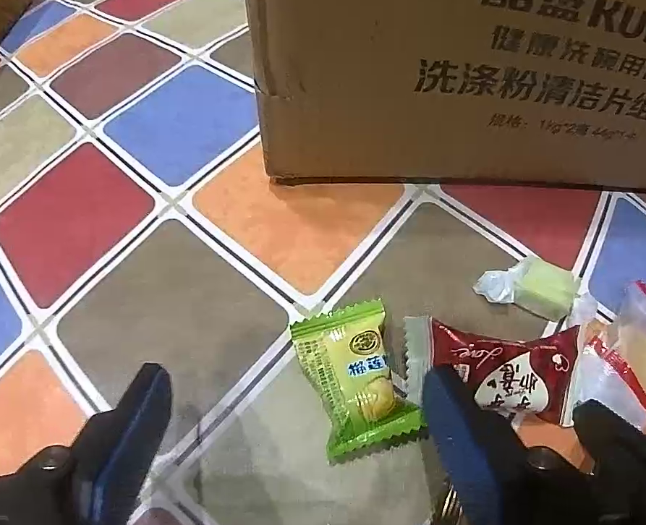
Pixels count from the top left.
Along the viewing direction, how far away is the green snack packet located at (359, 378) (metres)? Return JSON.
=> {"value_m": 0.127}
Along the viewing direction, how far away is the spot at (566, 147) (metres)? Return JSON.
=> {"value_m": 0.158}
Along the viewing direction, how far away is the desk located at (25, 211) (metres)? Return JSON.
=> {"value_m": 0.174}
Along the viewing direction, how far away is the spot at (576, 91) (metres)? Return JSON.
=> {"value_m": 0.132}
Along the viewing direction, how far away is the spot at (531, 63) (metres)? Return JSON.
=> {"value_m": 0.124}
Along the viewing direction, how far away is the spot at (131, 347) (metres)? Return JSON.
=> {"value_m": 0.144}
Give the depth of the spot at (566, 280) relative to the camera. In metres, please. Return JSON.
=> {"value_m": 0.149}
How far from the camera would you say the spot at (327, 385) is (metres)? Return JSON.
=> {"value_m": 0.129}
